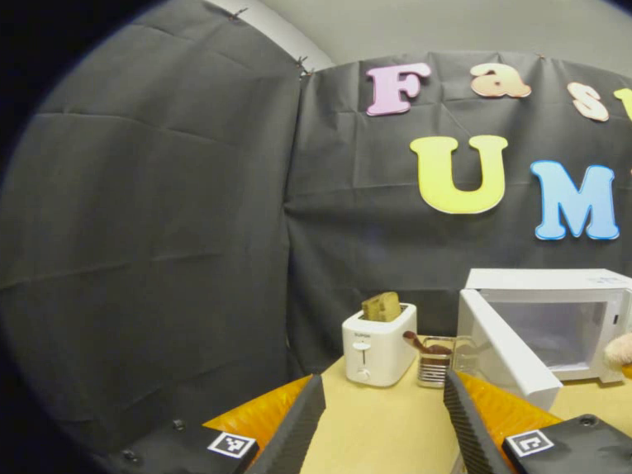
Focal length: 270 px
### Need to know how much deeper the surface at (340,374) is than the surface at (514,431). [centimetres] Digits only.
55.3

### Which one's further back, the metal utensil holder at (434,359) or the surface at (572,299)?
metal utensil holder at (434,359)

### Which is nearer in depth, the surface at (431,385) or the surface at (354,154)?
surface at (431,385)

